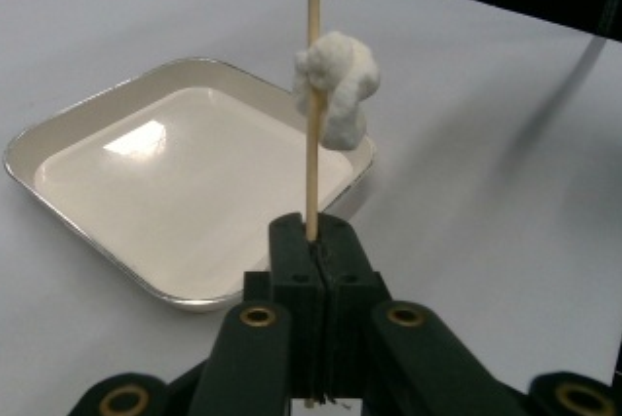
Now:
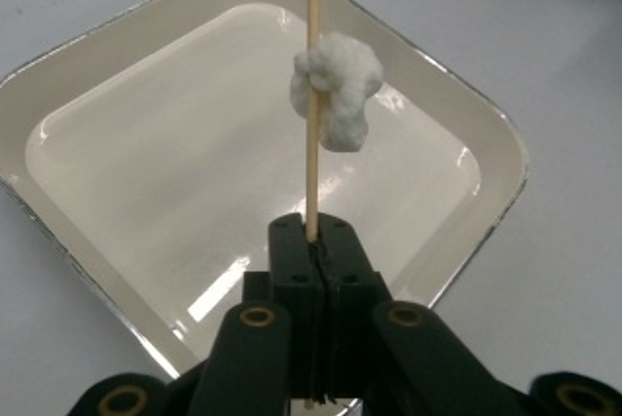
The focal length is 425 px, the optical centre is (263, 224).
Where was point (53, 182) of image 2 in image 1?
[54, 193]
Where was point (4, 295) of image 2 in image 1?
[19, 258]
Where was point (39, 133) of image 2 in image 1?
[43, 170]
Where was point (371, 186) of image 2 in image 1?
[275, 181]
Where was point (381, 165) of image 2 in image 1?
[282, 169]
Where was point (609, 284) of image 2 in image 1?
[451, 227]
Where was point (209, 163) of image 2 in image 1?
[161, 176]
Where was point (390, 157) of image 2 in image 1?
[288, 164]
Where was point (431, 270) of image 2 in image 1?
hidden
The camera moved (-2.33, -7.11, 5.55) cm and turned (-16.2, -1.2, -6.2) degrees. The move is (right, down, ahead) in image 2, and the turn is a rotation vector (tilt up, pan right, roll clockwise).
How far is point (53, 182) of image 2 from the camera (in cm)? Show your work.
Same point in image 1: (54, 193)
Lens distortion: small
Corrected for the turn = (54, 193) rotated by (16.2, 1.2, 6.2) degrees = (62, 43)
Disparity in y = 43 - 182 = -139 px
Pixels from centre = 43 - 224 = -181 px
Depth = (focal length · move down - pixels from centre · move ahead) / disparity = (425 · (-7.11) - (-181) · 5.55) / (-139) = (-3021.75 - (-1004.55)) / (-139) = -2017.2 / (-139) = 14.5 cm
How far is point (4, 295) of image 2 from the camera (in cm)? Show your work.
Same point in image 1: (19, 258)
Lens distortion: small
Corrected for the turn = (19, 258) rotated by (16.2, 1.2, 6.2) degrees = (29, 110)
Disparity in y = 110 - 295 = -185 px
Pixels from centre = 110 - 224 = -114 px
Depth = (focal length · move down - pixels from centre · move ahead) / disparity = (425 · (-7.11) - (-114) · 5.55) / (-185) = (-3021.75 - (-632.7)) / (-185) = -2389.05 / (-185) = 12.9 cm
